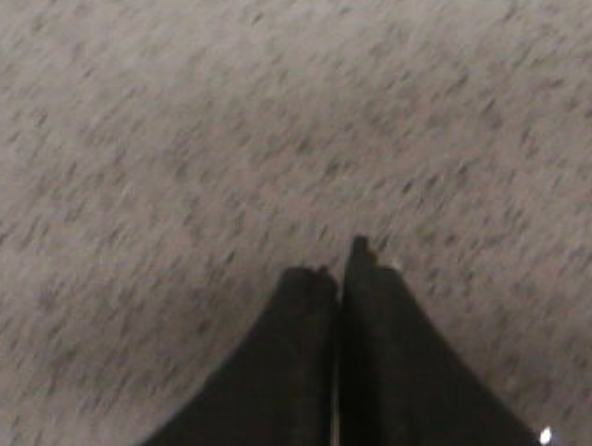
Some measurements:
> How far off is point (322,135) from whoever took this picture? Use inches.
About 9.7 inches.
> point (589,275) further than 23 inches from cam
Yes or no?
no
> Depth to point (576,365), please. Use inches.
That's 9.1 inches.
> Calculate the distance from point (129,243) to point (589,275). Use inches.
It's about 5.0 inches.
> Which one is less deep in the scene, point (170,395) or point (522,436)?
Point (522,436) is nearer.
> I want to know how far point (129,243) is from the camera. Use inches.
Somewhere near 9.6 inches.
